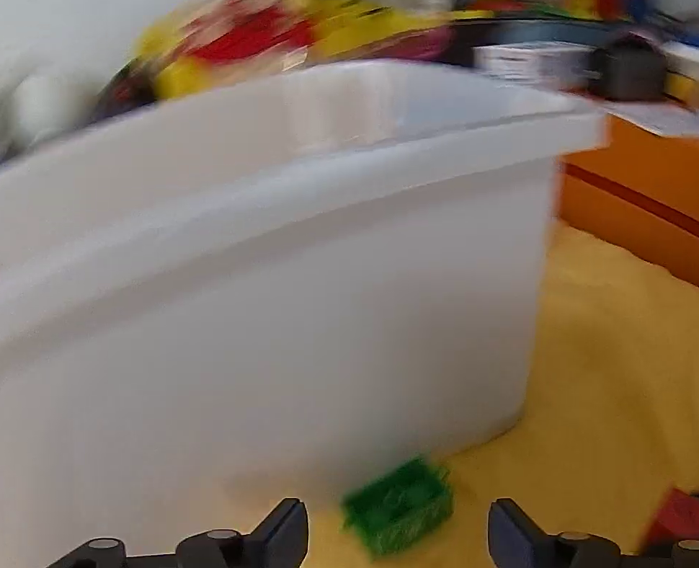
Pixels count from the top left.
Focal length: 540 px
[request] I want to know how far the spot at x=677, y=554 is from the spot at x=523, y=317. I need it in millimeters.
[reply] 117
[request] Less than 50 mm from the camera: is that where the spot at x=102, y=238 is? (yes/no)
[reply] No.
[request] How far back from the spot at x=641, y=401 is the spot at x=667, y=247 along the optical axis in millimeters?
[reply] 92
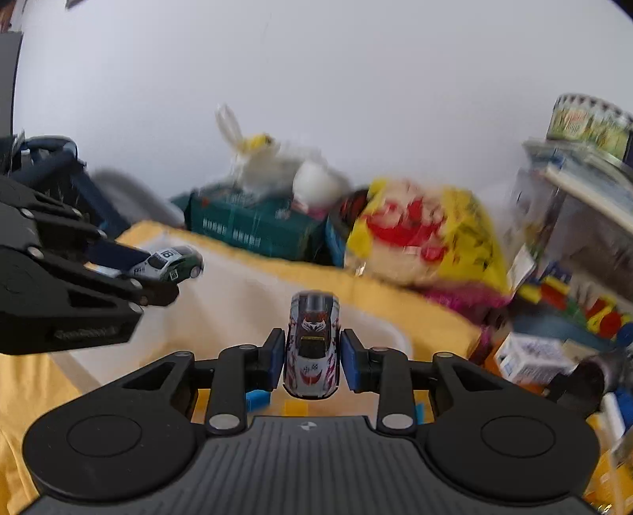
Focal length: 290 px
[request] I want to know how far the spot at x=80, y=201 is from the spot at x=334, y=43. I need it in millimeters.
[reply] 899
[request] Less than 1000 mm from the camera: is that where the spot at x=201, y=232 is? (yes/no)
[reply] Yes.
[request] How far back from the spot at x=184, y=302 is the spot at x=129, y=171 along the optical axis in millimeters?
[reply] 507
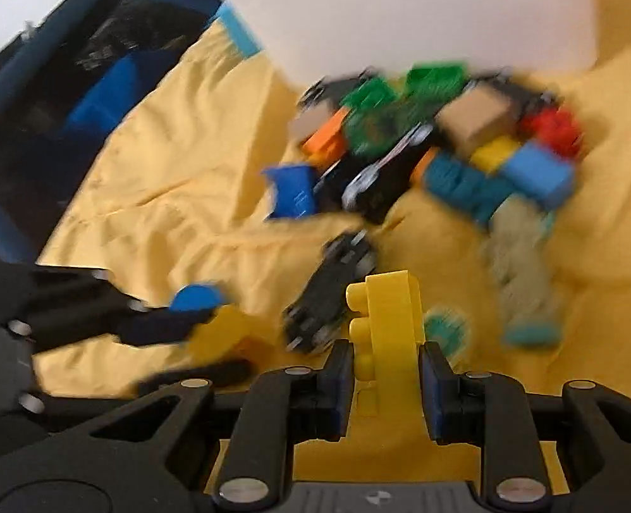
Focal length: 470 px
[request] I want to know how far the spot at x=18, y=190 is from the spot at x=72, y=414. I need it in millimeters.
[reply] 532
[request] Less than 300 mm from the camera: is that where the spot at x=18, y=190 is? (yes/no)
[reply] No.
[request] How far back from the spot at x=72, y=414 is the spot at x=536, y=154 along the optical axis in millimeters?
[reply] 34
